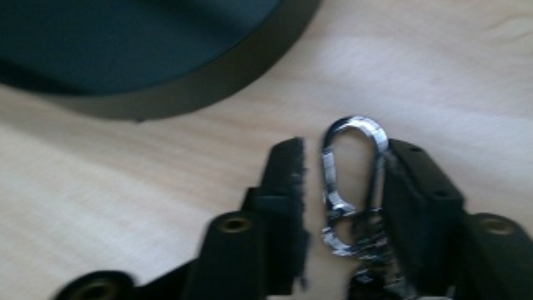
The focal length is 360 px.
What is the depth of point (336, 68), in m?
0.131
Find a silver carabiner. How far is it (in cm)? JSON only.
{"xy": [341, 210], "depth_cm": 12.3}
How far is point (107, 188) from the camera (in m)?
0.129
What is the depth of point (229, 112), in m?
0.130
